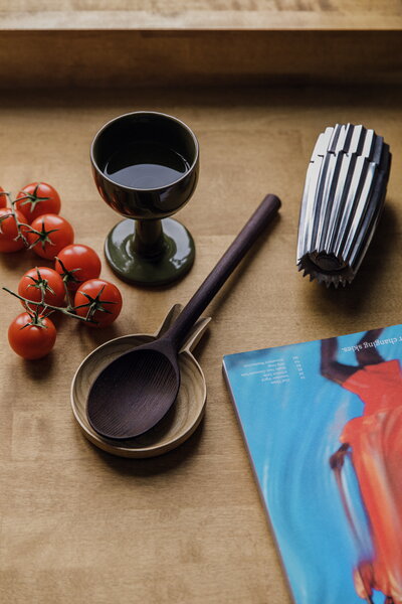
how long is the goblet cup at (147, 193)
Answer: roughly 122 millimetres
i need the depth for the cherry tomato at (98, 302)
Answer: roughly 686 millimetres
Could a parallel gripper set to 17 millimetres close around the cherry tomato at (98, 302)? Write 1 for yes and 0 for no.
Answer: 0
What is the Euclidean distance between the ash wood utensil at (157, 360) and the shallow wooden bowl at (178, 411)?
Answer: roughly 37 millimetres
